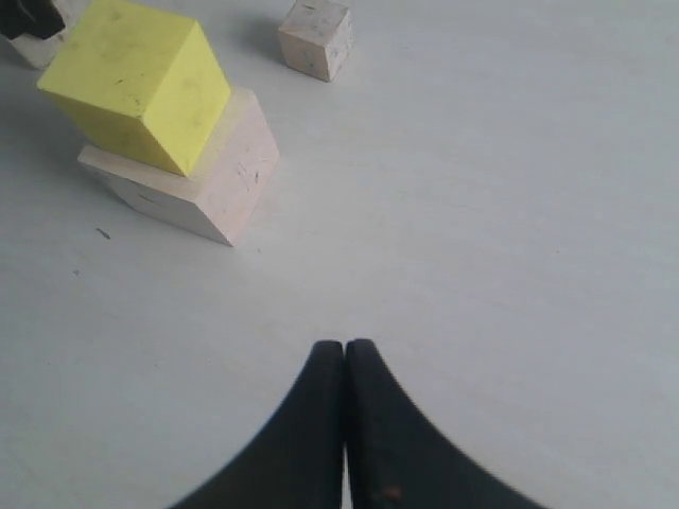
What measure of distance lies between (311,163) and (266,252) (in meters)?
0.075

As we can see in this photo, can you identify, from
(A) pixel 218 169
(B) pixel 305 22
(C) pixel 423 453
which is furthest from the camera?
(B) pixel 305 22

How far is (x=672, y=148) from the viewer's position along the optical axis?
360 mm

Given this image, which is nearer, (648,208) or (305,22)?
(648,208)

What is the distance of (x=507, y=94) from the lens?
389mm

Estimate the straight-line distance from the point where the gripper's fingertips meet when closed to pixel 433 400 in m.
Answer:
0.215

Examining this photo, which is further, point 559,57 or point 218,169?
point 559,57

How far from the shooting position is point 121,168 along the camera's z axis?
30.6cm

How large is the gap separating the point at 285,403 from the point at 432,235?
0.916 feet

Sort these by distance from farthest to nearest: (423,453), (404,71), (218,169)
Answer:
(404,71) → (218,169) → (423,453)

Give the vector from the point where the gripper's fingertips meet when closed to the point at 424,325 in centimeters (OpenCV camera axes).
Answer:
(5.4, 2.4, 21.4)

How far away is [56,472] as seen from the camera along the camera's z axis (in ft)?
1.066

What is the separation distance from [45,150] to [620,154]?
1.397 ft

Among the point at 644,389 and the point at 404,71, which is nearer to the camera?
the point at 644,389

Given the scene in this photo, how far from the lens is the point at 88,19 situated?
26.5 centimetres

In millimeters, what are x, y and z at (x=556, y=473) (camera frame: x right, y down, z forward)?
(123, 134, 297)

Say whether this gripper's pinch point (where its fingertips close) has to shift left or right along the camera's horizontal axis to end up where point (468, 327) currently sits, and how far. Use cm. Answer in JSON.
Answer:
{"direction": "right", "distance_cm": 8.1}

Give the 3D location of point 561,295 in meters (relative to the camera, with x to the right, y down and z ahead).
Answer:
(0.141, 0.038, 0.332)

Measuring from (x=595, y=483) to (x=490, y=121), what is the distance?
0.240 meters

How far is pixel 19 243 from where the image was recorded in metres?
0.385

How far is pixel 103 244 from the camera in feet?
1.240

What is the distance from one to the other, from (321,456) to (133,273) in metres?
0.328

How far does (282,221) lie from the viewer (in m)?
0.370

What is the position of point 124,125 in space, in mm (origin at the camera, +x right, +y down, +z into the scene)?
(-104, -53, 256)

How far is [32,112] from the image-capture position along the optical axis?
427mm

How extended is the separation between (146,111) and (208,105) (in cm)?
5.1

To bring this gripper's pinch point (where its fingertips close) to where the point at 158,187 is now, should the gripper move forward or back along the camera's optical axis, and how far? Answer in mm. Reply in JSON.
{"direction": "forward", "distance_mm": 179}
